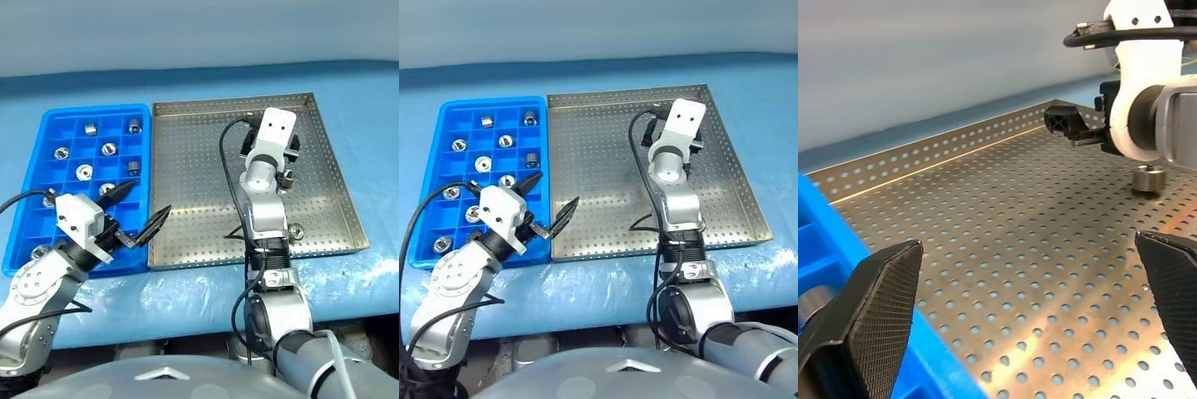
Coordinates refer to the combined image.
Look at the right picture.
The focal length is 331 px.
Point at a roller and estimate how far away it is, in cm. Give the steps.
Location: (1146, 178)
Opposite edges: (1133, 178), (1166, 178)
Size in pixels = 1166 − 1133 = 33 px
Real size ≈ 3.4 cm
Distance = focal length × real size / size in pixels = 331 × 3.4 / 33 = 34.1 cm
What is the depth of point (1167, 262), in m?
0.087
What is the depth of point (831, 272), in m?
0.214
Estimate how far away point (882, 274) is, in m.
0.076
